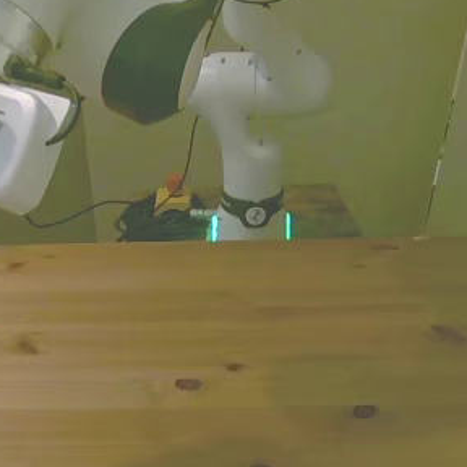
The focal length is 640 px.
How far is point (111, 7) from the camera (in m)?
0.496
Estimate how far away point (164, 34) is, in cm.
48.7
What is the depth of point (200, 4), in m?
0.528
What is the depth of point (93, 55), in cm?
50.2
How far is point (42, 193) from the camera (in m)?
0.414
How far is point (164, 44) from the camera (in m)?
0.488
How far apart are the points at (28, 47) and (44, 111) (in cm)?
6.6
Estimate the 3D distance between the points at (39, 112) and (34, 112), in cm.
0.3
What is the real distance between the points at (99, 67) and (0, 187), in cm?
16.8
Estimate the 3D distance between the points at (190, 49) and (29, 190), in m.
0.192
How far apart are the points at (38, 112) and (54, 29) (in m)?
0.090
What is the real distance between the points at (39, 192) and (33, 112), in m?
0.049
